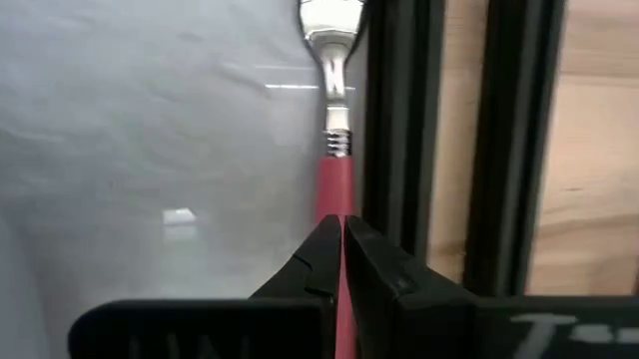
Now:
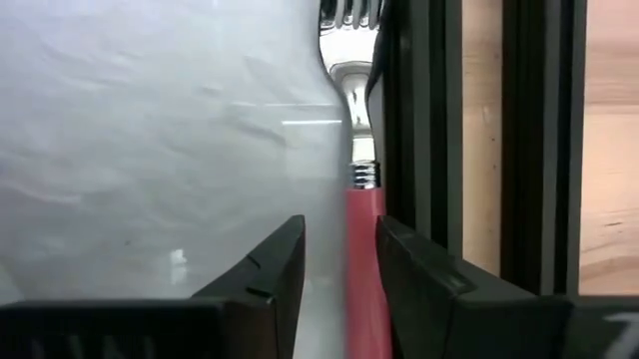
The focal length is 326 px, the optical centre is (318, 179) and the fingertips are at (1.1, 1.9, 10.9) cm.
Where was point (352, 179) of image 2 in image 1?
[325, 147]
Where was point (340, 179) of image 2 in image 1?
[315, 143]
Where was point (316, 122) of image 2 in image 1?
[295, 85]
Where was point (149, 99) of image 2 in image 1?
[135, 42]
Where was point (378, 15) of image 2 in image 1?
out of view
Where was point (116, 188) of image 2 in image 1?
[102, 133]
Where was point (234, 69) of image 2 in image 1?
[221, 17]
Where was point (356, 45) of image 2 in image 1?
[338, 13]
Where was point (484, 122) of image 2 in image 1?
[464, 85]
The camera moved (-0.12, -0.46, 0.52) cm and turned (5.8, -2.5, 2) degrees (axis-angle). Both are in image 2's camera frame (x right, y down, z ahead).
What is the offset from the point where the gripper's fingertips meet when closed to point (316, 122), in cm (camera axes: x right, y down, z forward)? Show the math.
Match in image 1: (295, 85)
Lens distortion: small
Without the rotation = (295, 85) rotated by (-5.8, 2.5, -2) degrees = (307, 121)
Parallax in x = 307 - 316 = -9 px, too small to triangulate
Depth by eye ≈ 11.1 cm
Right of the camera = (x - centre x) * depth / focal length = (316 - 318) * 11.1 / 326 = -0.1 cm
Down from the camera = (y - centre y) * depth / focal length = (122 - 179) * 11.1 / 326 = -1.9 cm
Offset = (right, down, depth) - fingertips = (-0.1, -1.9, 11.1) - (1.1, 1.9, 10.9) = (-1.2, -3.8, 0.2) cm
If I closed now, would that point be between the fingertips? no
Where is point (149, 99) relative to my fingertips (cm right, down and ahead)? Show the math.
Match in image 1: (135, 42)
Lens distortion: small
Without the rotation = (135, 42) rotated by (-5.8, 2.5, -2) degrees = (155, 88)
Parallax in y = 88 - 99 = -11 px
Pixels from centre = 88 - 179 = -91 px
Depth = (focal length * move down - pixels from centre * move ahead) / parallax = (326 * (-0.46) - (-91) * 0.52) / (-11) = (-149.96 - (-47.32)) / (-11) = -102.64 / (-11) = 9.3 cm
Right of the camera = (x - centre x) * depth / focal length = (149 - 318) * 9.3 / 326 = -4.8 cm
Down from the camera = (y - centre y) * depth / focal length = (99 - 179) * 9.3 / 326 = -2.3 cm
Offset = (right, down, depth) - fingertips = (-4.8, -2.3, 9.3) - (1.1, 1.9, 10.9) = (-5.9, -4.2, -1.6) cm
If I closed now, would that point be between the fingertips? no
